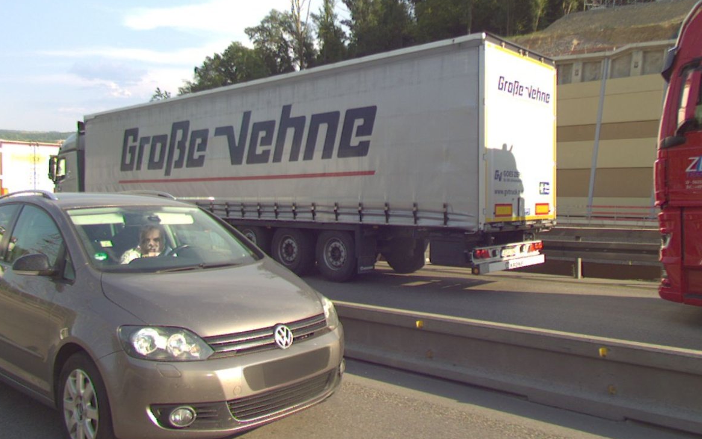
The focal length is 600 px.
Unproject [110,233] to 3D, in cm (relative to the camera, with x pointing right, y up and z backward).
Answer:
(-248, -14, -622)

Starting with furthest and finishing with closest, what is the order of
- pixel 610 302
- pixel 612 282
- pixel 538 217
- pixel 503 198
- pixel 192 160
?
pixel 192 160 → pixel 612 282 → pixel 538 217 → pixel 503 198 → pixel 610 302

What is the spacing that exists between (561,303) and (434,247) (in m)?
3.85

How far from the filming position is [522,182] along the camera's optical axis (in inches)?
383

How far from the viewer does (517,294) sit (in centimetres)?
967

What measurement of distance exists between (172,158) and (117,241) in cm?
884

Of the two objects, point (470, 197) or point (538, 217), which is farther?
point (538, 217)

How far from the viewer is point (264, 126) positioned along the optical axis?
12299 mm

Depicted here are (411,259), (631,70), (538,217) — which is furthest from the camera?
(631,70)

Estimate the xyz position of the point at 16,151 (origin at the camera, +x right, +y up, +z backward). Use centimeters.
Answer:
(-1315, 262, -2364)

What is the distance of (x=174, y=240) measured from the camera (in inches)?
219

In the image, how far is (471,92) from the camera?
9.06m

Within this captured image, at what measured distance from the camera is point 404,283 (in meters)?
11.1

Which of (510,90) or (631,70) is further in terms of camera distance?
(631,70)

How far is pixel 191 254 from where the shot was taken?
5.36m

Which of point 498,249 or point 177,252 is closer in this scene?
point 177,252

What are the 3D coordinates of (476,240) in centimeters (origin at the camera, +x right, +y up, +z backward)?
(200, -32, -955)

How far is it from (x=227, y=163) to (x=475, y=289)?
6.13 metres

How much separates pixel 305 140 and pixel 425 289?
3.66 metres

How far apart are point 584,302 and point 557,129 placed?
3342 mm

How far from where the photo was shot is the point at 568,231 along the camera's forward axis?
452 inches

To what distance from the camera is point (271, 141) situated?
39.9 ft

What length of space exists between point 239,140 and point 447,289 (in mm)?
5610
